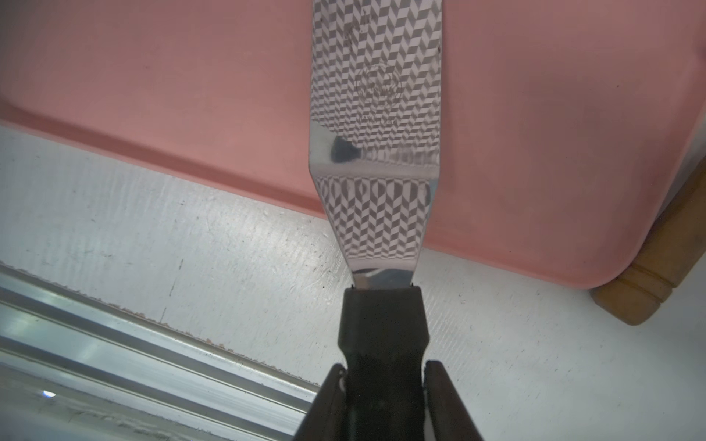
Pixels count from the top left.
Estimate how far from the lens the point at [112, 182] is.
The depth is 13.4 centimeters.

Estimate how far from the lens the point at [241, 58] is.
The camera is 11.9 centimeters from the point at [241, 58].

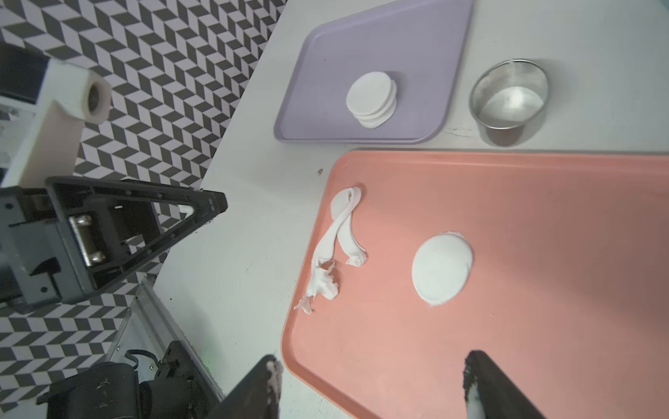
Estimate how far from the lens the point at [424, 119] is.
The depth is 31.4 centimeters.

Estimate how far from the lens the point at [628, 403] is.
The camera is 16.6 centimeters from the point at [628, 403].

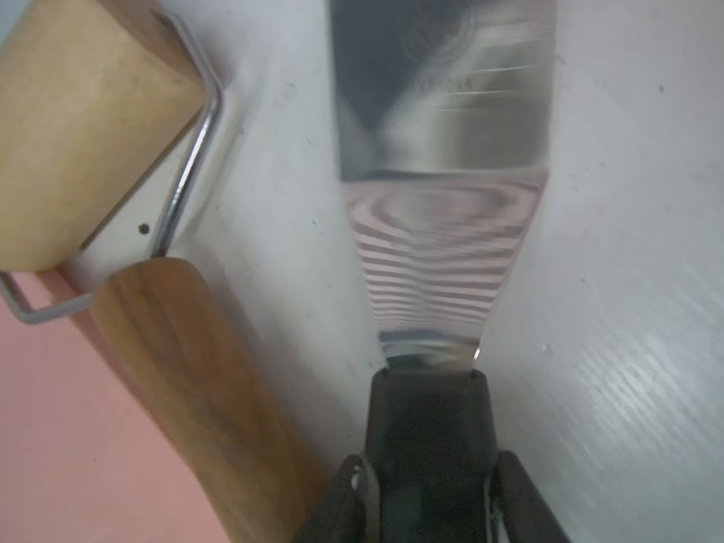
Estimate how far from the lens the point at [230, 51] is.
The depth is 11.8 centimeters.

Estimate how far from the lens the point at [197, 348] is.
The camera is 10.1 centimeters from the point at [197, 348].

